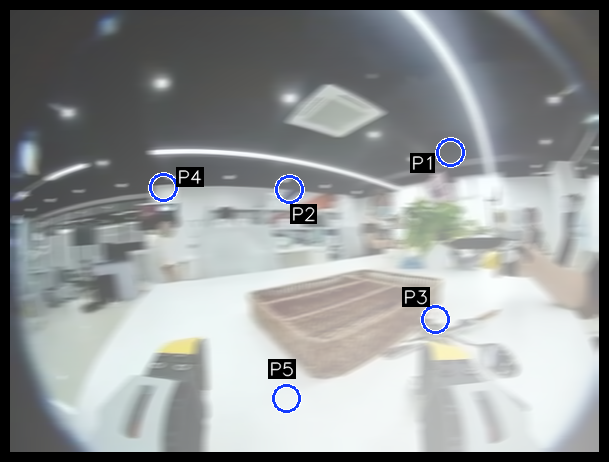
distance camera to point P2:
4.83 m.
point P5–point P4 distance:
4.85 m.
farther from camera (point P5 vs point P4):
Point P4.
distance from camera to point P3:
0.27 m.
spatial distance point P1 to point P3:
4.23 m.
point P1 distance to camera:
2.90 m.
